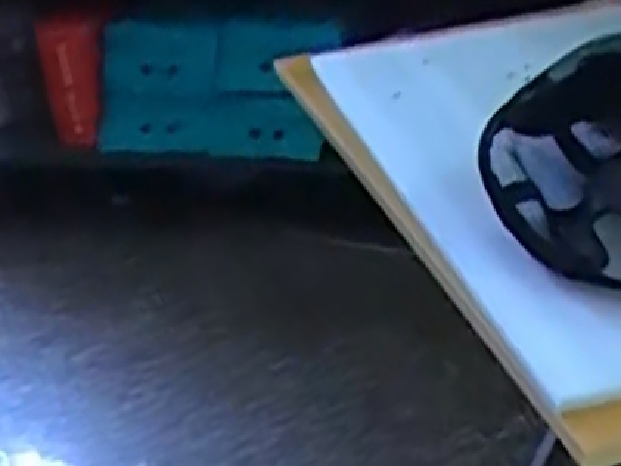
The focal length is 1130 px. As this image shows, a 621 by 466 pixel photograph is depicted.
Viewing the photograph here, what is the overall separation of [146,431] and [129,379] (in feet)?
0.390

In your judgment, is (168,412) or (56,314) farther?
(56,314)

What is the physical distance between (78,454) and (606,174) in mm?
946

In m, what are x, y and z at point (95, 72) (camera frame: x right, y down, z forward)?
(-0.309, -0.230, 1.636)

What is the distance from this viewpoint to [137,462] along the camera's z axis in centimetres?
133.9

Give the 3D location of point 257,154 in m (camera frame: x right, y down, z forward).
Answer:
(-0.077, -0.114, 1.642)

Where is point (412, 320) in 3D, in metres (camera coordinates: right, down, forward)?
(0.129, 0.111, 1.429)

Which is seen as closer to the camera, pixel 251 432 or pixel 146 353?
pixel 251 432

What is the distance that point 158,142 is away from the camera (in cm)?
178.6

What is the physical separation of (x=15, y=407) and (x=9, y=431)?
0.039 meters

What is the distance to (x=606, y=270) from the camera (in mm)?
576

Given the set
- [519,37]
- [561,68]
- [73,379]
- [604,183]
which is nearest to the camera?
[604,183]

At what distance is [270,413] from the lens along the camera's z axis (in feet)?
4.608

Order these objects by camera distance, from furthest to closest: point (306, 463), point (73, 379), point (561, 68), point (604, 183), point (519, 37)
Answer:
point (73, 379) > point (306, 463) > point (519, 37) > point (561, 68) > point (604, 183)

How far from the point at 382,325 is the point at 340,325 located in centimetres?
7.9

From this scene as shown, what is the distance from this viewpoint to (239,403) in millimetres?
1422

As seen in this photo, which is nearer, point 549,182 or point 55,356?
point 549,182

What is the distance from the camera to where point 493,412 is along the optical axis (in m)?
1.316

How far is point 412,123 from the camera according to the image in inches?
32.42

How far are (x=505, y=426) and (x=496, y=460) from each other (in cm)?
6.0

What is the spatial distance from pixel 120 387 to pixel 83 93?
466 millimetres

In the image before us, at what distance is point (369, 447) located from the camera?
1343mm

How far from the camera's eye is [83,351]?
1538 mm
